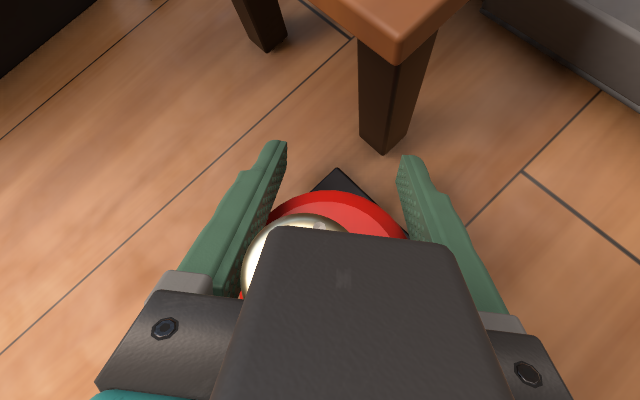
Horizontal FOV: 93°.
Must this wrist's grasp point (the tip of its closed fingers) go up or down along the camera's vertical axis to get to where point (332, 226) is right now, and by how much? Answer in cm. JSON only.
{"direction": "down", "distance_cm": 2.7}

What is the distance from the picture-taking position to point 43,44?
0.832ft

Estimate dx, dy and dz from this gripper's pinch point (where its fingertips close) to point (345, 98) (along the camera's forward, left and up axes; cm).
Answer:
(3.7, -0.5, 4.7)

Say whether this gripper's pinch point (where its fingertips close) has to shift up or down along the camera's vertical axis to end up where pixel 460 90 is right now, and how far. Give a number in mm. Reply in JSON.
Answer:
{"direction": "up", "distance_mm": 49}

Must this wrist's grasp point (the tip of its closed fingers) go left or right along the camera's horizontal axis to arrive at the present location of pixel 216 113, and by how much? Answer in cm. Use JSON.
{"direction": "left", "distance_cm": 8.5}

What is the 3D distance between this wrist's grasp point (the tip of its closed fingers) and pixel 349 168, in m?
0.025

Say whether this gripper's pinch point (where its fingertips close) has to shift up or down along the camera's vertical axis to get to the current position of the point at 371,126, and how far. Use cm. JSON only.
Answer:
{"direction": "up", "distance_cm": 1.9}

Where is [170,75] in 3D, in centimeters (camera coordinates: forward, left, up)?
(22.8, 11.1, 9.3)

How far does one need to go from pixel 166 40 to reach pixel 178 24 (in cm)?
1.6

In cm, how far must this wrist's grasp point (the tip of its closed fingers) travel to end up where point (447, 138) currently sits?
7.1

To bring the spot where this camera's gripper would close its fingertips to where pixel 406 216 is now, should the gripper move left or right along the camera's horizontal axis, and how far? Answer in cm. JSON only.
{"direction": "right", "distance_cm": 2.6}

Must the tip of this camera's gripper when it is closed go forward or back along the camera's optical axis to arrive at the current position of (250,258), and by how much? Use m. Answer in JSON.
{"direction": "back", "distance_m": 0.091}

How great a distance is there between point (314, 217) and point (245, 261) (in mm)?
20

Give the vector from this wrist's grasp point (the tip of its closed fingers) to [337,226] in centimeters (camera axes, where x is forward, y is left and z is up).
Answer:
(-9.1, 0.8, -2.8)

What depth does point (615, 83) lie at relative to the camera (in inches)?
6.81

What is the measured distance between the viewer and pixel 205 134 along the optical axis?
0.693 ft

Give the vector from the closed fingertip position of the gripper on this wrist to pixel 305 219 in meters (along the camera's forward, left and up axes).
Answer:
(-0.090, 0.016, -0.026)

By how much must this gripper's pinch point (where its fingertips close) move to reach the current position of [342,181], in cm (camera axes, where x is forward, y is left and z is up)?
(1.2, -0.1, -1.0)

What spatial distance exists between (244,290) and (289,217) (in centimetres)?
2.1

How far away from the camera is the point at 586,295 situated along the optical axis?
157mm
